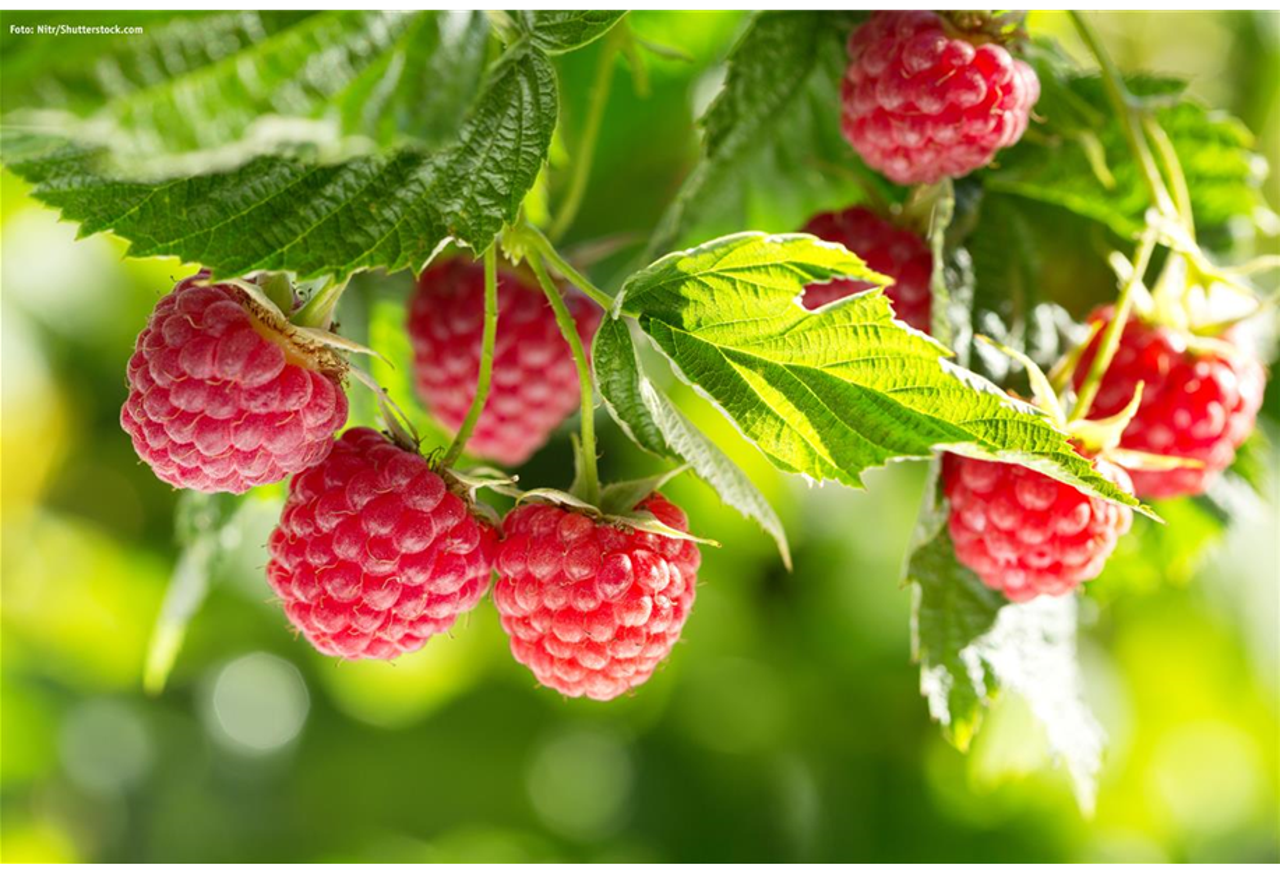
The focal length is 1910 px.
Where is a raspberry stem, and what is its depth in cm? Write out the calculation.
Pixel: (584, 378)
Opposite edges: (539, 247), (598, 504)
Apparent span = √((598 − 539)² + (504 − 247)²) = 264 px
True span ≈ 2.5 cm
Distance from the camera = focal length × true span ÷ apparent span = 1910 × 2.5 ÷ 264 = 18.1 cm
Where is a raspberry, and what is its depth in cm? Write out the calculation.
Pixel: (376, 551)
Opposite edges: (328, 457), (423, 644)
Apparent span = √((423 − 328)² + (644 − 457)²) = 210 px
True span ≈ 2.0 cm
Distance from the camera = focal length × true span ÷ apparent span = 1910 × 2.0 ÷ 210 = 18.2 cm
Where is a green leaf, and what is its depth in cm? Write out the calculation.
Pixel: (828, 367)
Opposite edges: (631, 279), (1134, 501)
Apparent span = √((1134 − 631)² + (501 − 279)²) = 550 px
True span ≈ 4.9 cm
Distance from the camera = focal length × true span ÷ apparent span = 1910 × 4.9 ÷ 550 = 17.0 cm
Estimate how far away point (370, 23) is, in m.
0.151
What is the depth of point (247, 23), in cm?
14.2
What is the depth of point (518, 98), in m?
0.166
